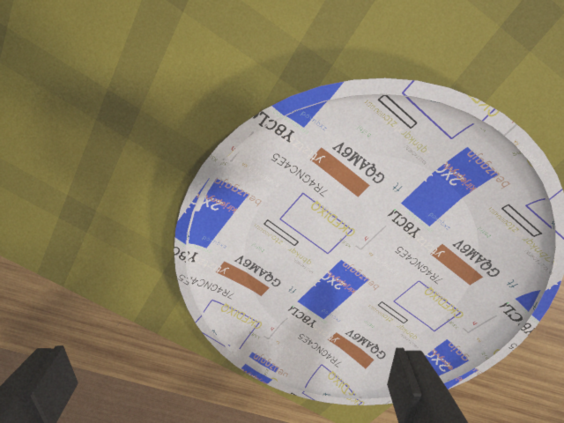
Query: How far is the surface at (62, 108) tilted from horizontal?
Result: 0 deg
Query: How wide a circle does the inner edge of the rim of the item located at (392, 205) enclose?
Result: 15.2cm
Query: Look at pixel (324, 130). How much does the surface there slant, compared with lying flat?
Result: 18 deg
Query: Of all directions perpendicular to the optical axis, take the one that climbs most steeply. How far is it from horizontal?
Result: 26 deg
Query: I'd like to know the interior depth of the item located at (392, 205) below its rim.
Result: 1.1cm
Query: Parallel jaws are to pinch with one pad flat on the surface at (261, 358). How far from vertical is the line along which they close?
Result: 29 deg
